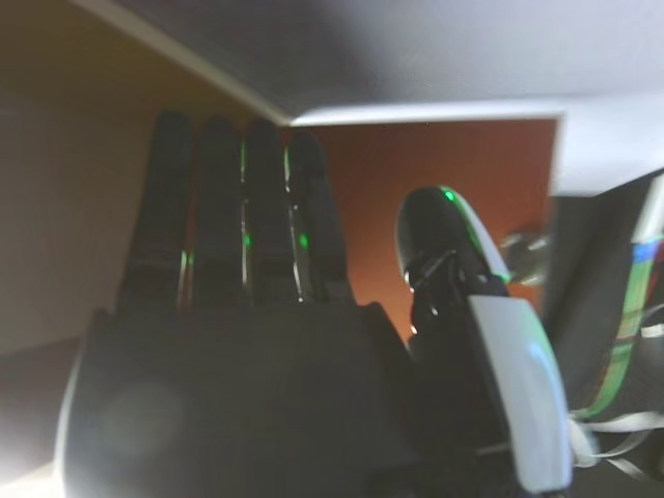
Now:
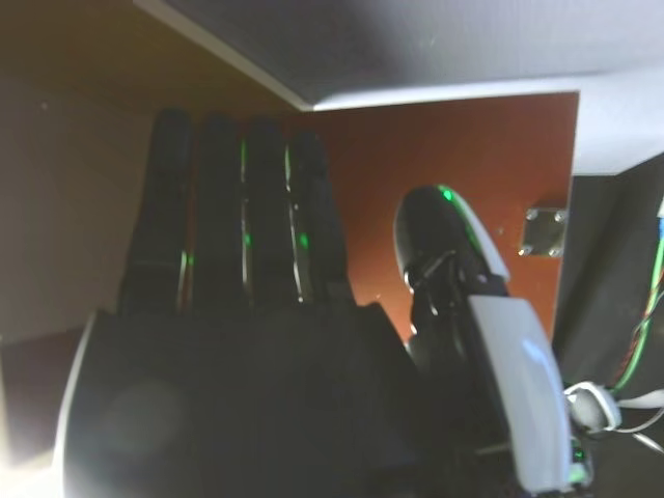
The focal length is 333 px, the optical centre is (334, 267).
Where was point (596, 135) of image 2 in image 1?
[579, 159]
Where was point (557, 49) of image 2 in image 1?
[544, 72]
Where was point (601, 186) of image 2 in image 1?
[582, 207]
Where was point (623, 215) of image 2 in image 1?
[603, 236]
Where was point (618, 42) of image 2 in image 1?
[607, 68]
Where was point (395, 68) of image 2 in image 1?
[378, 86]
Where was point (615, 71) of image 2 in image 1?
[602, 97]
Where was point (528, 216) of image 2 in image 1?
[512, 242]
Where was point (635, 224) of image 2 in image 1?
[615, 246]
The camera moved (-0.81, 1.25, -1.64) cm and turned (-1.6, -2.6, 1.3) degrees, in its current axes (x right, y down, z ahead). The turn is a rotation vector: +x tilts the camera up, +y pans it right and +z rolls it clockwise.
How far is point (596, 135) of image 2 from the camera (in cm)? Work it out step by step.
Match in image 1: (579, 159)
Lens distortion: too large to triangulate
Depth by eye ≈ 39.7 cm
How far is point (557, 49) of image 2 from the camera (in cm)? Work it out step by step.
Match in image 1: (544, 72)
Lens distortion: too large to triangulate
Depth by eye ≈ 22.3 cm
